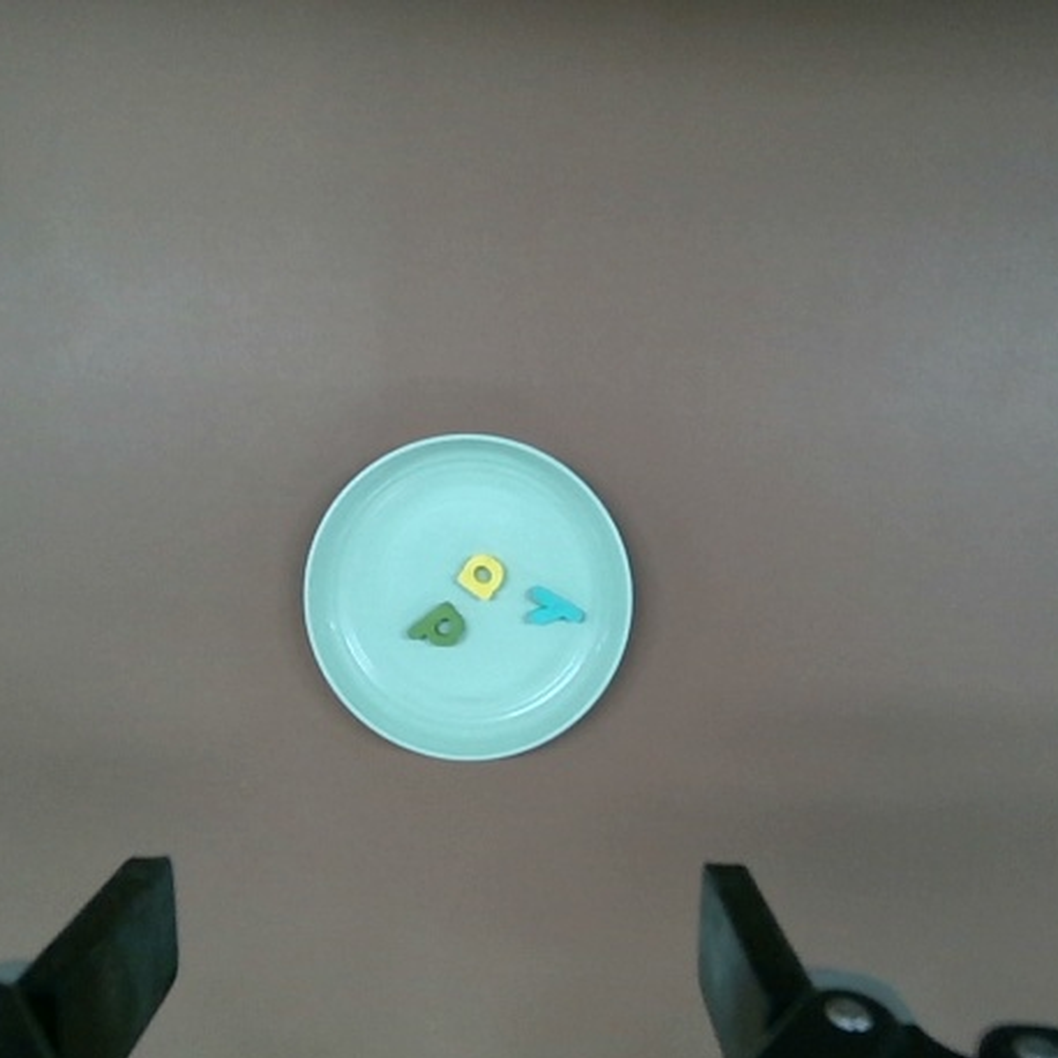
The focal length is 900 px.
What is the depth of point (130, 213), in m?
0.549
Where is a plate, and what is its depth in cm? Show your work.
Position in the image: (490, 682)
Opposite edges: (306, 597), (631, 597)
Size in pixels = 631 − 306 = 325 px
Real size ≈ 19.8 cm
Distance from the camera = focal length × real size / size in pixels = 900 × 19.8 / 325 = 54.8 cm
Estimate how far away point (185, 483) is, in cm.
56.4
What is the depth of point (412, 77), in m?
0.536
